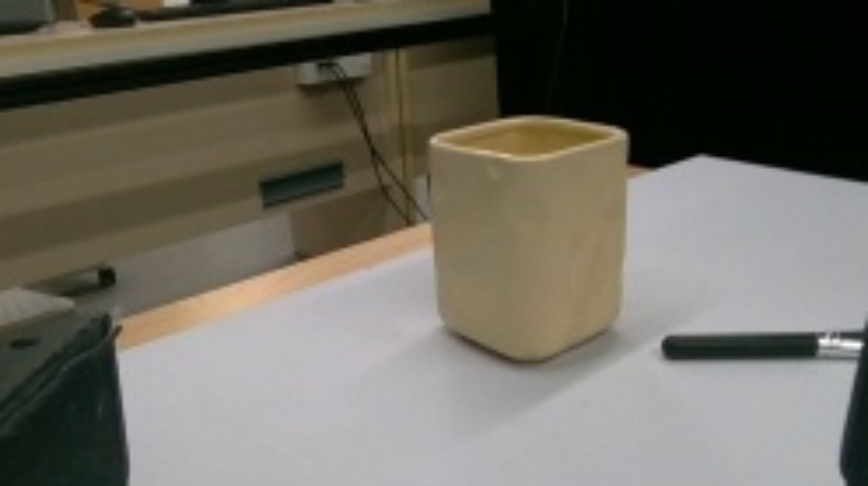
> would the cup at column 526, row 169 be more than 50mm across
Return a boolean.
True
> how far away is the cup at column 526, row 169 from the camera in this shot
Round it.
34cm
